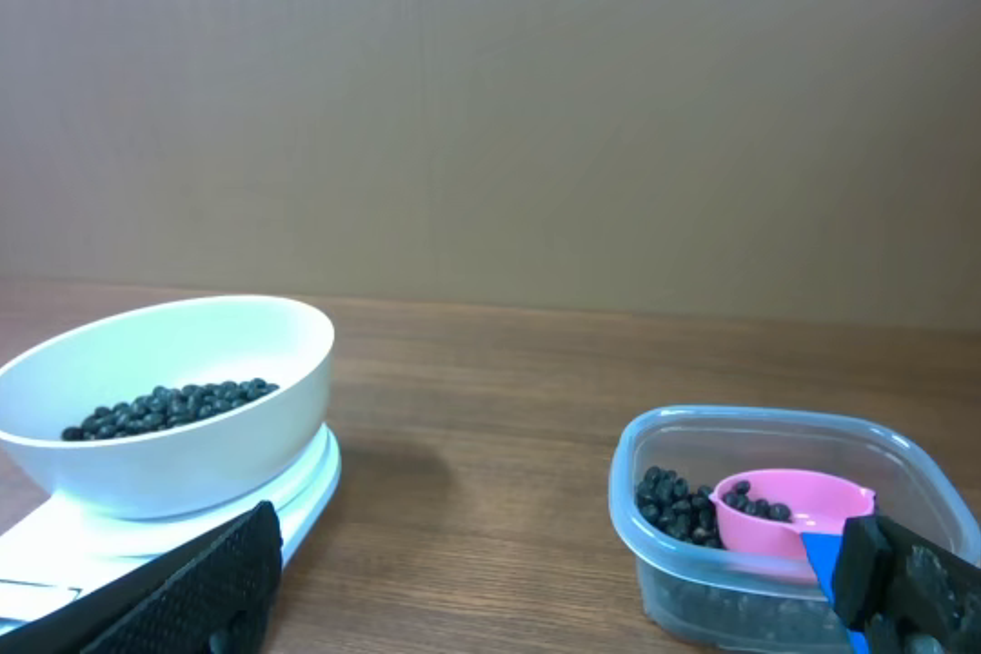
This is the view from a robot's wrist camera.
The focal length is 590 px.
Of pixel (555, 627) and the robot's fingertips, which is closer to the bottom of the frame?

pixel (555, 627)

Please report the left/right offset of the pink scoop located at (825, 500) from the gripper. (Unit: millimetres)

right by 134 millimetres

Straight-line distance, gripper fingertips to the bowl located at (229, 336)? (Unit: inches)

15.0 inches

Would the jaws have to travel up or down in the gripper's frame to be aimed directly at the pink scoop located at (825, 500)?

down

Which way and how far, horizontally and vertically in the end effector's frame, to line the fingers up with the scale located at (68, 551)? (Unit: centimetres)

left by 25.6 centimetres / down by 15.8 centimetres

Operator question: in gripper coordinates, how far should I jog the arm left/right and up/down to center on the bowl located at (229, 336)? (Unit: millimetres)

left by 231 millimetres / down by 101 millimetres

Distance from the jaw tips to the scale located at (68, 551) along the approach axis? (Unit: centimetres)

15.0 centimetres

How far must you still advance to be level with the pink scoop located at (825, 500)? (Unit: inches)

6.8 inches

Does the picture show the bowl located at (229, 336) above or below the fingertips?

above

